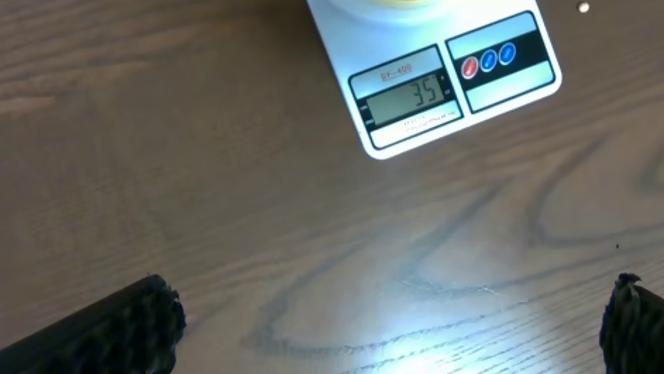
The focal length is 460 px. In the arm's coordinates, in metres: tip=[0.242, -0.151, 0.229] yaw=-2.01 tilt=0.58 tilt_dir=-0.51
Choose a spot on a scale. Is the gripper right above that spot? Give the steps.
Scale: pixel (441, 64)
Going straight down, the gripper lands at: (379, 234)
Error right in the image ≈ 0.041 m
Error up in the image ≈ 0.120 m
Image right, in the arm's axes = (cos(yaw), sin(yaw)) = (cos(-2.01), sin(-2.01)) = (-0.425, -0.905)
Image up, in the arm's axes = (-sin(yaw), cos(yaw)) = (0.905, -0.425)
Move = error right × image right + error up × image up = 0.041 × (-0.425, -0.905) + 0.120 × (0.905, -0.425) = (0.091, -0.088) m
New position = tip + move = (0.242, -0.151) + (0.091, -0.088) = (0.333, -0.239) m
Length of the move = √(0.091² + (-0.088)²) = 0.127 m
Lined up (within 0.02 m)? 0.127 ≥ 0.02, so no
